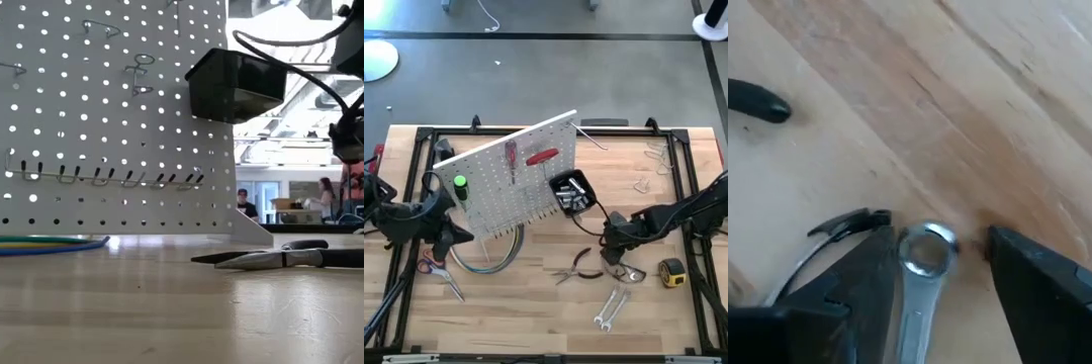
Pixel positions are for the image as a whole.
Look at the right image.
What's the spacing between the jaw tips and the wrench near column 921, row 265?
1.3 cm.
